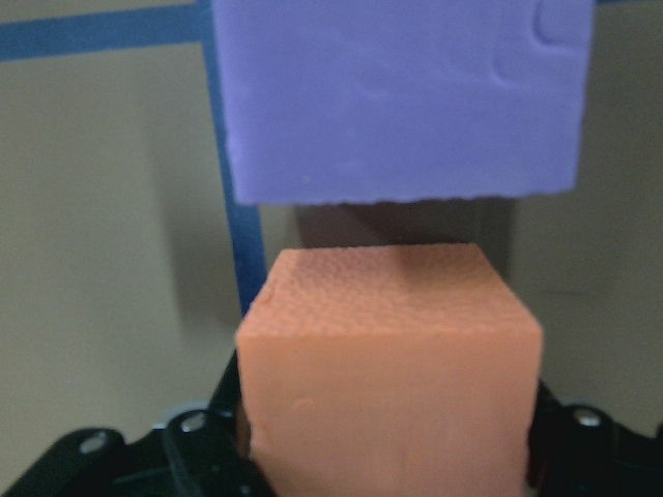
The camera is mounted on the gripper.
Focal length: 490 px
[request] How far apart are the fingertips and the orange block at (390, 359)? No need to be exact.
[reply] ~6cm
